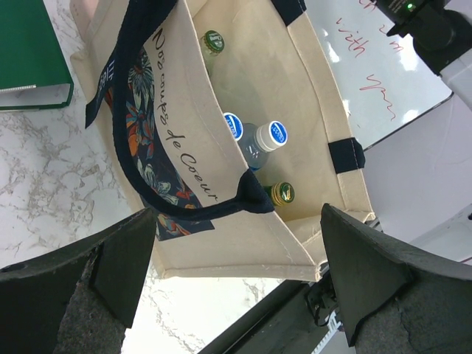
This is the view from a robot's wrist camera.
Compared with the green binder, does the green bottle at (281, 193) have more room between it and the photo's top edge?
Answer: yes
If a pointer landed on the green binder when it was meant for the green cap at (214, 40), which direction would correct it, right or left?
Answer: right
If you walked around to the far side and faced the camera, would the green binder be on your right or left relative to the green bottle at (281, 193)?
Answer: right
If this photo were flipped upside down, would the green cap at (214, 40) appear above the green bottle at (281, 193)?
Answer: no
